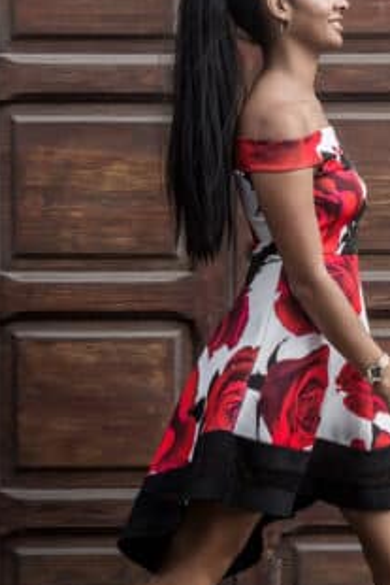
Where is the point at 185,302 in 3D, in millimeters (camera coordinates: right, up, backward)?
(-25, -28, -5795)

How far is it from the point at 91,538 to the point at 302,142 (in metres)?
1.54

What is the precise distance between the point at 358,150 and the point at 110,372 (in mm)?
890

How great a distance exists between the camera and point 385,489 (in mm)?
4967

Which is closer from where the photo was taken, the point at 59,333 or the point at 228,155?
the point at 228,155

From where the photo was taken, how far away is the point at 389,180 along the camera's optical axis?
576 cm

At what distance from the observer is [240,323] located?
16.2 ft

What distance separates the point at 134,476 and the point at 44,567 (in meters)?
0.34

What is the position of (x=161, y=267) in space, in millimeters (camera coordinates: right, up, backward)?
(-90, 68, -5789)

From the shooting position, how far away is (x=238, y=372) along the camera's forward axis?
4.88 metres

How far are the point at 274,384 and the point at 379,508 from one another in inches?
15.3

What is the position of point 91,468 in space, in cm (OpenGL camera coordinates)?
(-28, -47, -582)

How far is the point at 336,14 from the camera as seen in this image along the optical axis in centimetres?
494

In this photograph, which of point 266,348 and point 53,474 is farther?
point 53,474

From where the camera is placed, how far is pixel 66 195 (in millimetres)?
5762

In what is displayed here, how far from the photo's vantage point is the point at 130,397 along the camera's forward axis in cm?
580

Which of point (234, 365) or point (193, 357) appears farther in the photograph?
point (193, 357)

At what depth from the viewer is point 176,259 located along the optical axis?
5.78 metres

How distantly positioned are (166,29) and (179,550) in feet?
4.89

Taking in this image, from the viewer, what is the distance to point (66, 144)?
5.76 m

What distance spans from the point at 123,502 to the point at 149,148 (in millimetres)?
952
